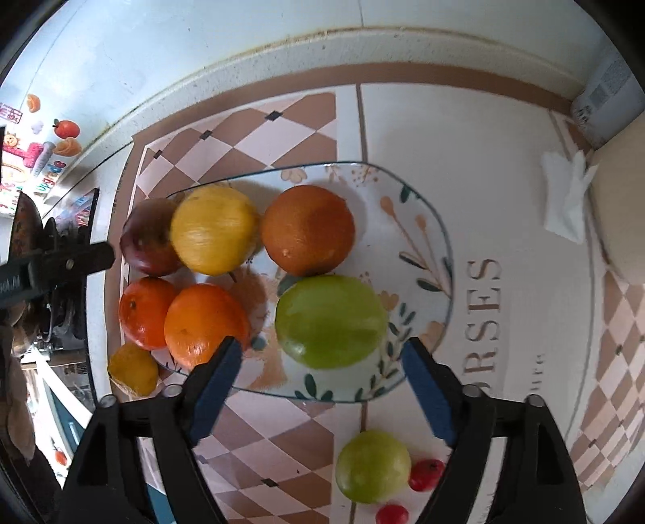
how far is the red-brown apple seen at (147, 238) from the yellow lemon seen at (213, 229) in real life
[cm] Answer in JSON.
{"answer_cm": 6.0}

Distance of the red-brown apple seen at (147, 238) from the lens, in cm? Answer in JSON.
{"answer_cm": 14.3}

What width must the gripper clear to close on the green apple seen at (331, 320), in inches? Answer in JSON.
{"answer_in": 2.4}

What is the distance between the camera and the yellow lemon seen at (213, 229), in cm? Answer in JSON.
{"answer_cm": 13.4}

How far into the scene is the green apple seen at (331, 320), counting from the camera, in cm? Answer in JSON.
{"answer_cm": 12.0}

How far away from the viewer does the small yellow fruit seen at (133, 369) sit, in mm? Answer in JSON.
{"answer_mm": 172}

